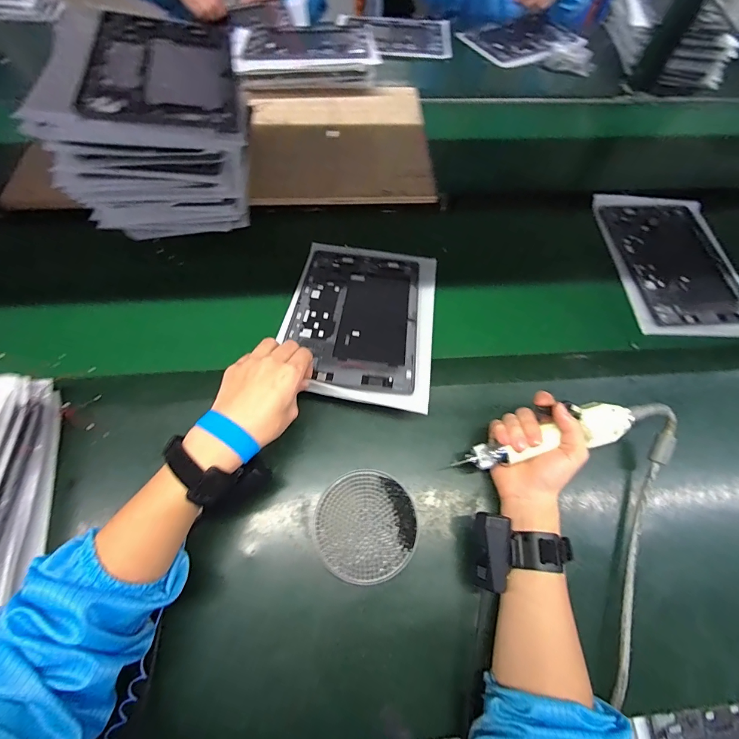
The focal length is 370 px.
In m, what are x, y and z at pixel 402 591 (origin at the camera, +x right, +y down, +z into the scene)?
(0.035, 0.235, 0.390)

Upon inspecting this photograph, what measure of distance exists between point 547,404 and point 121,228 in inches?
24.79

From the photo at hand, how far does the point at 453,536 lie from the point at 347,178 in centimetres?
62.3

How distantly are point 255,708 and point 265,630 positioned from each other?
0.194ft

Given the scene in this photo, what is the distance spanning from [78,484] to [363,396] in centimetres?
34.3

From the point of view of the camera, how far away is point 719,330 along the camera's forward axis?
1.742 ft

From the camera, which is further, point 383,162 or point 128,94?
point 383,162

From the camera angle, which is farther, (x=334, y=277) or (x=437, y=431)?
(x=334, y=277)

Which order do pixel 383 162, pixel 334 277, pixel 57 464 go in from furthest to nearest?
pixel 383 162 > pixel 334 277 > pixel 57 464

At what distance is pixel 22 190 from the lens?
1.816 ft

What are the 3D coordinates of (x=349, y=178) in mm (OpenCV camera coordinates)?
(-37, -356, 684)

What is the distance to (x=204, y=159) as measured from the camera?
47.5 centimetres

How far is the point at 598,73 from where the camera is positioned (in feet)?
2.780

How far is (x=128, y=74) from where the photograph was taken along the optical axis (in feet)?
1.537

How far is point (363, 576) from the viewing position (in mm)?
390

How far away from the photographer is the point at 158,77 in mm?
488

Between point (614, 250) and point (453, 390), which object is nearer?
point (453, 390)

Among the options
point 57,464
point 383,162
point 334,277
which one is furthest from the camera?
point 383,162

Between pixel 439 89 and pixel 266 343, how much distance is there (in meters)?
0.831

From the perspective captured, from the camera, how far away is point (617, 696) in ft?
1.136

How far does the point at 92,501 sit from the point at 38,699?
206 mm

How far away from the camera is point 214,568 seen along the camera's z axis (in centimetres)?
38.6

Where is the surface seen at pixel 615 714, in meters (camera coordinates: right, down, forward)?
(0.211, 0.296, 0.315)
